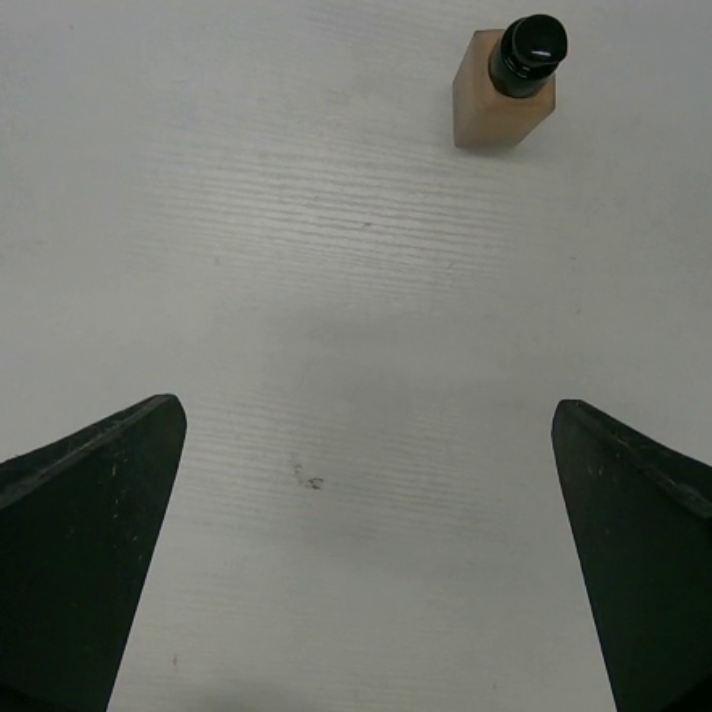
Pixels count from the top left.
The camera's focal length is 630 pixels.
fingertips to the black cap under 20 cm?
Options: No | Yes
Yes
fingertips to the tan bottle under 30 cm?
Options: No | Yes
Yes
